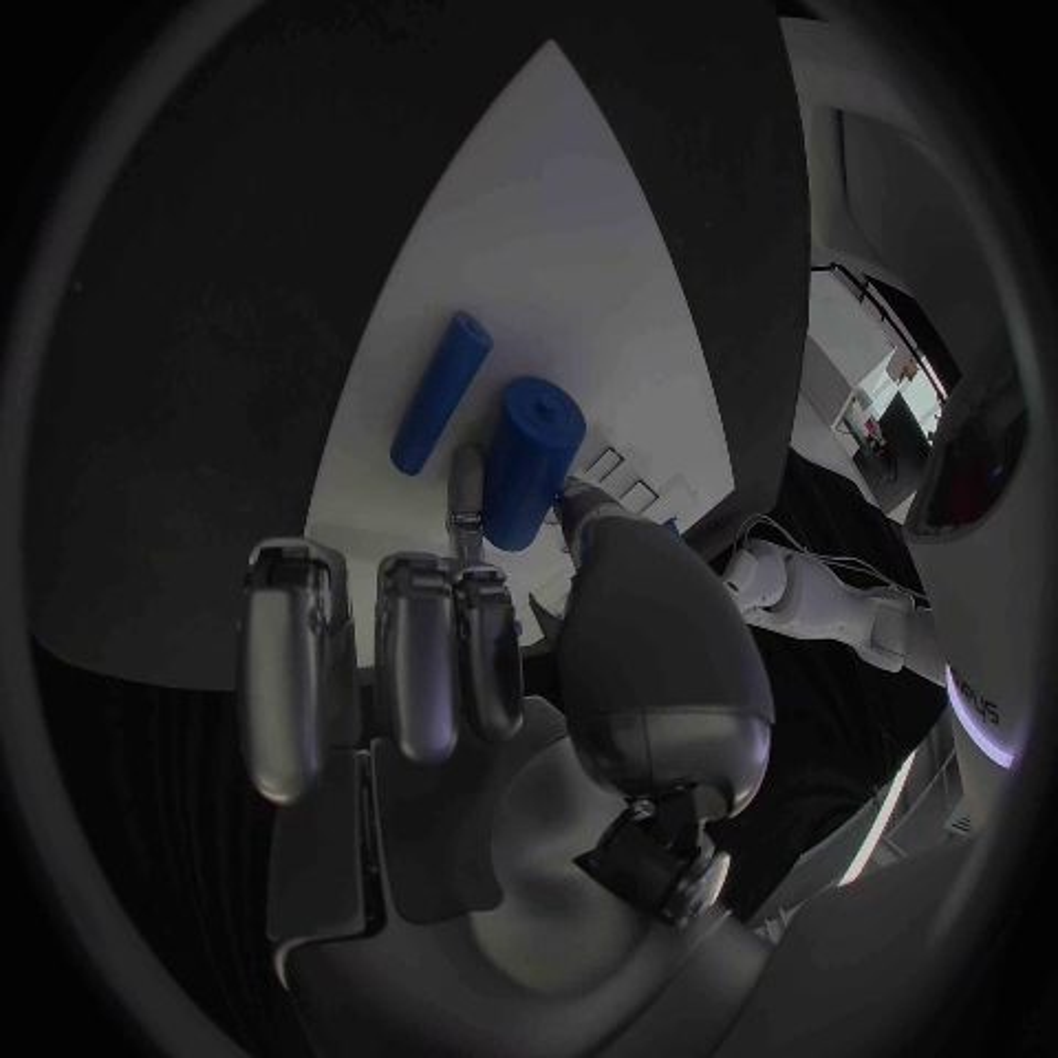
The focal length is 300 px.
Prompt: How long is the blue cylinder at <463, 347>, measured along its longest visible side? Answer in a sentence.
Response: Based on the photo, the length of the blue cylinder at <463, 347> is estimated at 50 mm.

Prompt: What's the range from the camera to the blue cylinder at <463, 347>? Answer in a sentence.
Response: The range from the camera to the blue cylinder at <463, 347> is 80 mm.

